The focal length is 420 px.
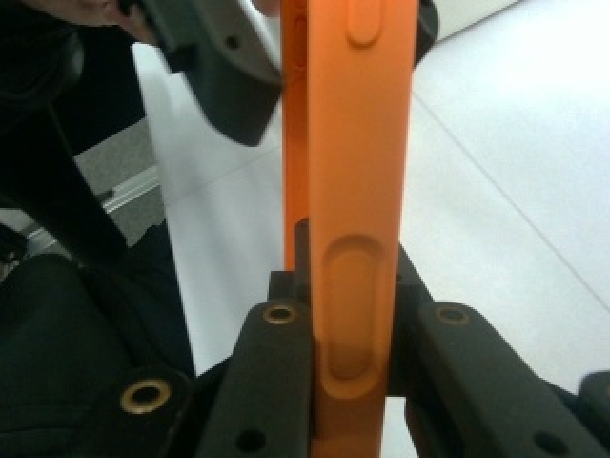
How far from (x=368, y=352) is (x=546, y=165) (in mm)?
214

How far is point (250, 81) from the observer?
138mm

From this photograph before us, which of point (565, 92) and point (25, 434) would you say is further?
point (565, 92)

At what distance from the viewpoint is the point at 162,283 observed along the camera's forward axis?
342 mm

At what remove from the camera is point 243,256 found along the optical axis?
0.267 metres

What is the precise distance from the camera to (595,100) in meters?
0.246

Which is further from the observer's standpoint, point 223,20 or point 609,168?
point 609,168

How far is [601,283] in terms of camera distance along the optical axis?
0.195m

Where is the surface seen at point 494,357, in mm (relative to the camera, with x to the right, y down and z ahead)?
(29, 19, 62)

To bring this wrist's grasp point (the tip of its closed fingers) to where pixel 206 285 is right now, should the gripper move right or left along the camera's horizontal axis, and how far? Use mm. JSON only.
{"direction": "left", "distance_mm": 70}

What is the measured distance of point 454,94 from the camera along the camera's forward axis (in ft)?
0.923

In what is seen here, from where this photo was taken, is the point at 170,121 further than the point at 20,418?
Yes

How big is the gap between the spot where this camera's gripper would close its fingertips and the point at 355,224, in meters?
0.051

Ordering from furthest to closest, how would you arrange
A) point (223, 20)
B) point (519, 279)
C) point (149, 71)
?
point (149, 71), point (519, 279), point (223, 20)

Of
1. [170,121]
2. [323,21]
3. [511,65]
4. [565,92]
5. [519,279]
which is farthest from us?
[170,121]

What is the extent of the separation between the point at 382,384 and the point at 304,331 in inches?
0.67

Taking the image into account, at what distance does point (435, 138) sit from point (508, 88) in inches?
2.29

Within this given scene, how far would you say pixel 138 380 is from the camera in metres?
0.060

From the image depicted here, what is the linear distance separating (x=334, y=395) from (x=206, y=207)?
24.3cm

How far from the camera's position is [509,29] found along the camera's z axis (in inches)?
11.65

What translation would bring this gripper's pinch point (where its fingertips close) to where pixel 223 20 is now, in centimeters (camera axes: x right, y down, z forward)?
(-3.4, -7.4, 2.1)

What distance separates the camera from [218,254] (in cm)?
27.4

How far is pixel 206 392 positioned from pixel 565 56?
0.309 meters

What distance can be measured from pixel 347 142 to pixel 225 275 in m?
0.218

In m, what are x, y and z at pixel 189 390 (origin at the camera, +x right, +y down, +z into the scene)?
(-0.016, 0.023, 0.058)

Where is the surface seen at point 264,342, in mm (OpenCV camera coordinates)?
(-7, 19, 68)

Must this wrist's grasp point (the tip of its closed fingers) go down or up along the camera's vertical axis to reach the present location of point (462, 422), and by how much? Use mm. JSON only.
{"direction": "down", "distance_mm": 19}
